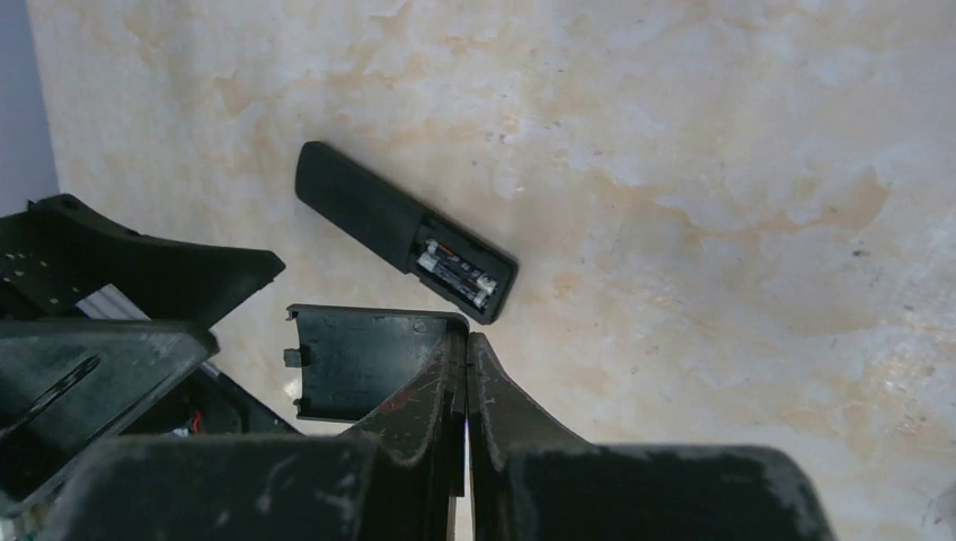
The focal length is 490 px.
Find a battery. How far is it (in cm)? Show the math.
Location: (476, 295)
Endpoints: (420, 255), (486, 302)
Span in the image = √((486 − 420)² + (302 − 255)²) = 81 px
Physical span ≈ 4.4 cm
Distance from the camera = focal length × physical span ÷ span in the image = 490 × 4.4 ÷ 81 = 26.6 cm
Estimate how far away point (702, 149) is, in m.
0.182
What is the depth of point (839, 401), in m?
0.178
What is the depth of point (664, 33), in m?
0.179
